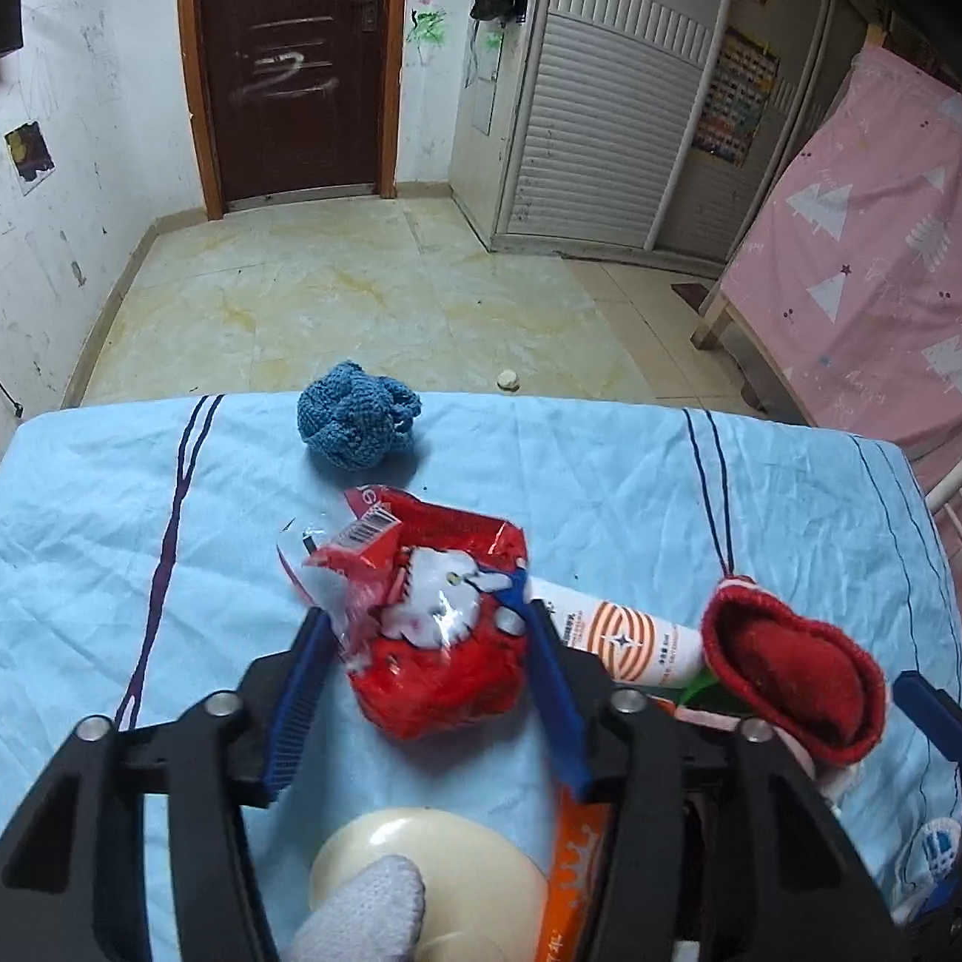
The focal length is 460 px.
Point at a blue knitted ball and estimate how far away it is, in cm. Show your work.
Location: (359, 422)
Edge pixels: (300, 393), (405, 442)
Apparent size = sqrt((405 - 300)^2 + (442 - 393)^2) = 116 px
Physical size ≈ 3.8 cm
Distance from the camera = focal length * physical size / apparent size = 460 * 3.8 / 116 = 15.1 cm
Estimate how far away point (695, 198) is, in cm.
141.6
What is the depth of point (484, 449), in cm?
16.3
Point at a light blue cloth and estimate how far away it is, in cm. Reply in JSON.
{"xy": [89, 556], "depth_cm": 12.9}
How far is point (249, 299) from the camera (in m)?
1.368
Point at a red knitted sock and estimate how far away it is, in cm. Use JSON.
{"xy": [792, 674], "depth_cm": 6.8}
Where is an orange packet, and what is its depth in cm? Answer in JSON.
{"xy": [577, 874], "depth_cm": 8.9}
